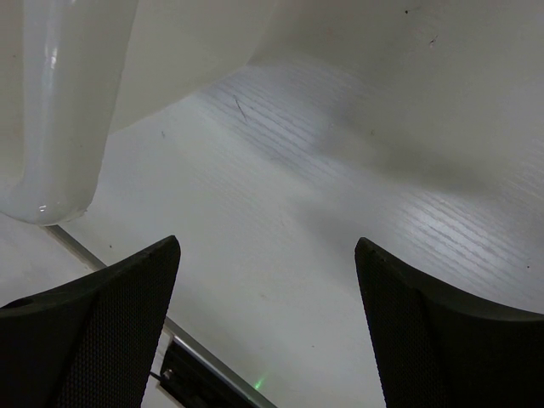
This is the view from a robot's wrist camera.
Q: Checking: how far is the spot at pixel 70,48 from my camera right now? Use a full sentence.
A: Looking through the camera, the spot at pixel 70,48 is about 62 mm away.
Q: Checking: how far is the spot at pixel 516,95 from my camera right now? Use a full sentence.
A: Looking through the camera, the spot at pixel 516,95 is about 133 mm away.
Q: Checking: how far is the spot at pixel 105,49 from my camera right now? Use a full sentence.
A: Looking through the camera, the spot at pixel 105,49 is about 63 mm away.
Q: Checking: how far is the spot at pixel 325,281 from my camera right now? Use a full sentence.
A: Looking through the camera, the spot at pixel 325,281 is about 222 mm away.
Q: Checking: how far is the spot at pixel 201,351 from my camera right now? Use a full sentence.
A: Looking through the camera, the spot at pixel 201,351 is about 343 mm away.
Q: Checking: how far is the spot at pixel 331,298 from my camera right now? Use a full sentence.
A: Looking through the camera, the spot at pixel 331,298 is about 226 mm away.
